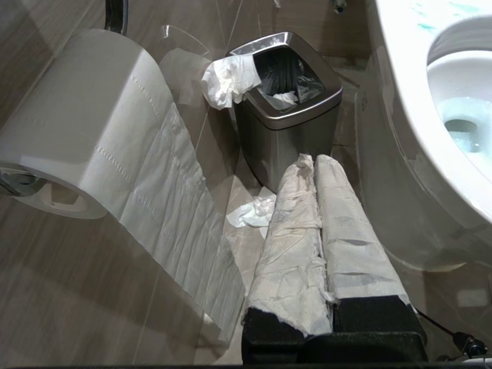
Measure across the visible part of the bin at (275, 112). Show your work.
True size ~ 21.4 cm
Opposite edges: (235, 121), (341, 98)
Size in the image = sqrt((341 - 235)**2 + (121 - 98)**2) = 108 px
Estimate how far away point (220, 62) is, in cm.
61.4
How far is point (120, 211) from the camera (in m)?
0.20
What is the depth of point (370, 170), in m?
0.73
